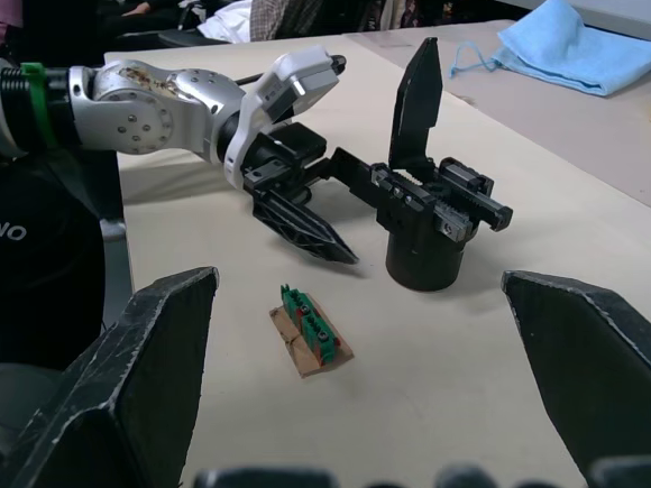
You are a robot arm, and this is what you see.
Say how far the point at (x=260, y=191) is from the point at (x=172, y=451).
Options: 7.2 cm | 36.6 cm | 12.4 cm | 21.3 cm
21.3 cm
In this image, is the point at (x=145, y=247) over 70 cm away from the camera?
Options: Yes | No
No
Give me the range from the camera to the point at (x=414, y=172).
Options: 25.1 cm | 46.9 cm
25.1 cm
